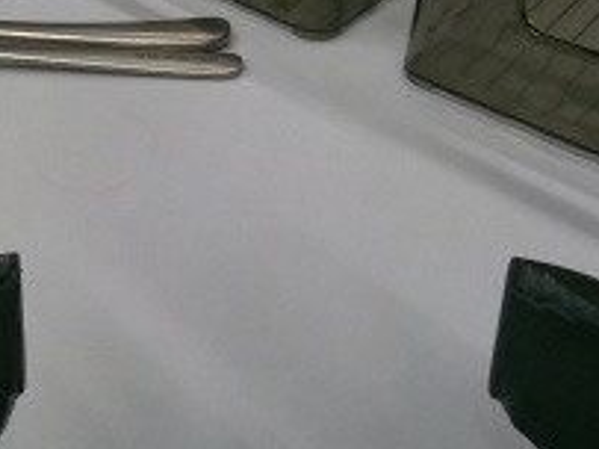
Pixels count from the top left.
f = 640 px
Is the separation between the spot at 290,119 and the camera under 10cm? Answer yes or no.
No
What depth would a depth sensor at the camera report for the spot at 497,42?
20.3cm
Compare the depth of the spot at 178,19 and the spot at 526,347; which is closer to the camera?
The spot at 526,347
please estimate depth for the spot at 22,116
20.6cm
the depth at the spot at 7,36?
23.0cm
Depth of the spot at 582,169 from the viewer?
19.9cm
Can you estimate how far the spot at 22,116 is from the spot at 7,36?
4.5cm
